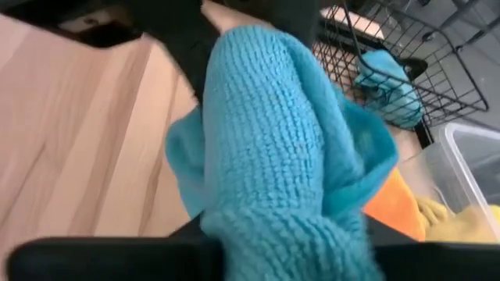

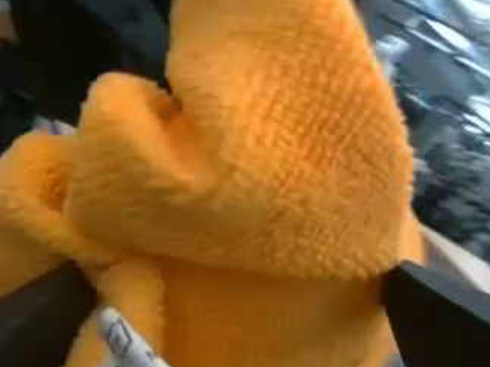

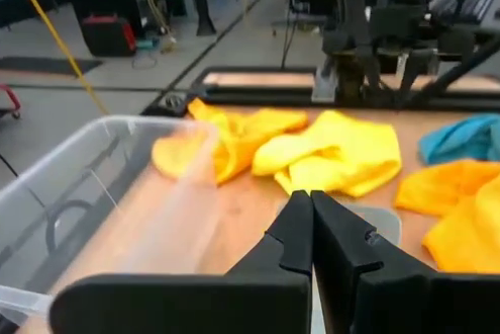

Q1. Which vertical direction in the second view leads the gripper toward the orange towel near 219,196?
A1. Up

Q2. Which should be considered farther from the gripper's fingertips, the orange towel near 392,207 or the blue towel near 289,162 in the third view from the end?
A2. The orange towel

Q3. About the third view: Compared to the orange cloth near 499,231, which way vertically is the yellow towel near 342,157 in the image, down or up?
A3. Up

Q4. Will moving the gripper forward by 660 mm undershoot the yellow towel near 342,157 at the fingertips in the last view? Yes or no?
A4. No

